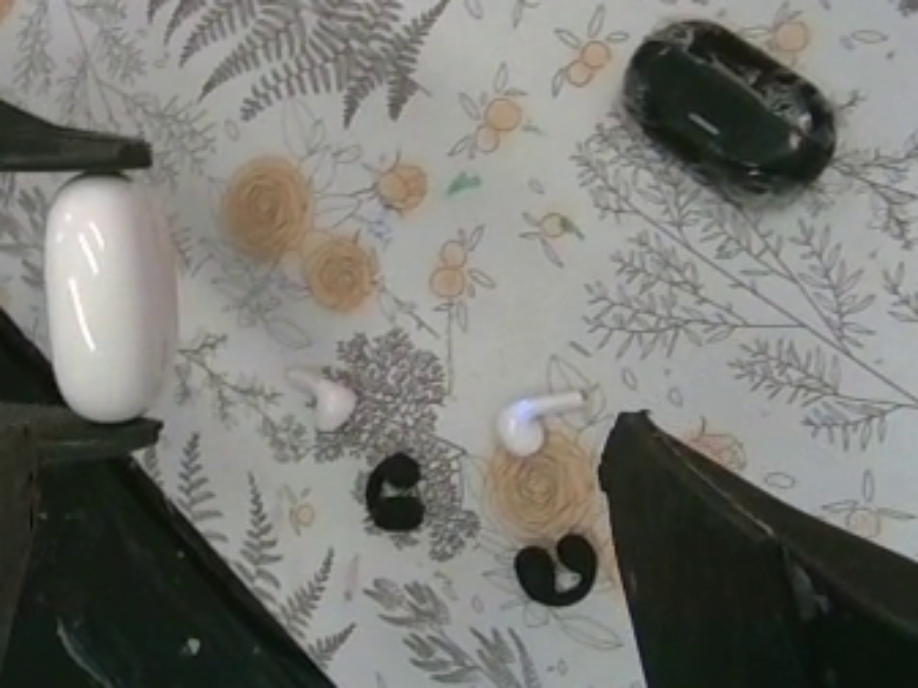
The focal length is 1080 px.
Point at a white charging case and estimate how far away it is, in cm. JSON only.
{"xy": [107, 241], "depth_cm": 21.5}
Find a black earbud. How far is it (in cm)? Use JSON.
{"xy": [534, 566], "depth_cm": 35.2}
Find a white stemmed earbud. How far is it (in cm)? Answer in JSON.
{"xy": [334, 402], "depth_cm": 38.4}
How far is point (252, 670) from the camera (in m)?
0.411
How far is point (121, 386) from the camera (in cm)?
22.0
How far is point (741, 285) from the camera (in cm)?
33.5
